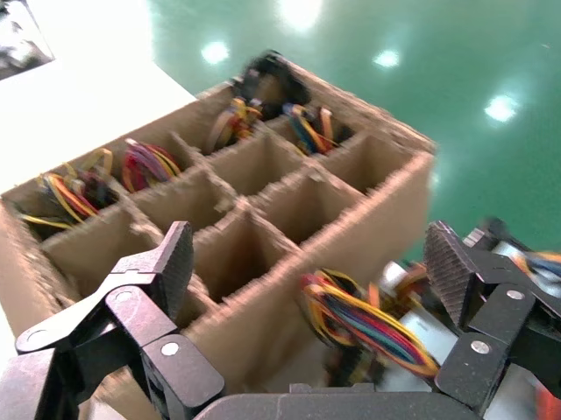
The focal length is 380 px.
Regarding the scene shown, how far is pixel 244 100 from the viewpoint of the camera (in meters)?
0.488

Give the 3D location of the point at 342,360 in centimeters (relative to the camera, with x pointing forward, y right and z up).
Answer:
(31.3, 5.1, -12.4)

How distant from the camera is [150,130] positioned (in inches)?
17.60

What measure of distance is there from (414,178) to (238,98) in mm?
241

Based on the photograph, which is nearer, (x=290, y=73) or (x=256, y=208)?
(x=256, y=208)

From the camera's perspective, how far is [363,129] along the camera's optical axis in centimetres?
46.1

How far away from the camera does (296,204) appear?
0.430 metres

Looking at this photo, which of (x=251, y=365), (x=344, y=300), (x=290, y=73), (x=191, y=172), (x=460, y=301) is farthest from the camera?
(x=290, y=73)

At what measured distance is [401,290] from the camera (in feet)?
1.110

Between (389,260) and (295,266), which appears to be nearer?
(295,266)

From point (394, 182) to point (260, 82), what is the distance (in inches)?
9.21

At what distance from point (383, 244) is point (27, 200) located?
0.377m

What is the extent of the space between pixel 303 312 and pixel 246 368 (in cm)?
7.4

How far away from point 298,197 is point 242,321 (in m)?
0.166

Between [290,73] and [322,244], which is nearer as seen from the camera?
[322,244]

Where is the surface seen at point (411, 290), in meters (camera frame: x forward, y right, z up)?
(0.337, 0.116, -0.072)

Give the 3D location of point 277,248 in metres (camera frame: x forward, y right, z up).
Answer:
(0.373, -0.003, -0.037)

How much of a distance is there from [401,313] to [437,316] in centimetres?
3.0

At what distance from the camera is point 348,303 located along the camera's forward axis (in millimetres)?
283

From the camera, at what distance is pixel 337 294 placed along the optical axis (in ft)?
0.943

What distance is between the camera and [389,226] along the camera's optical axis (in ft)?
1.298

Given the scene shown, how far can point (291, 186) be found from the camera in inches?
16.23

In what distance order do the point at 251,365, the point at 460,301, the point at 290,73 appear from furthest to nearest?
1. the point at 290,73
2. the point at 251,365
3. the point at 460,301
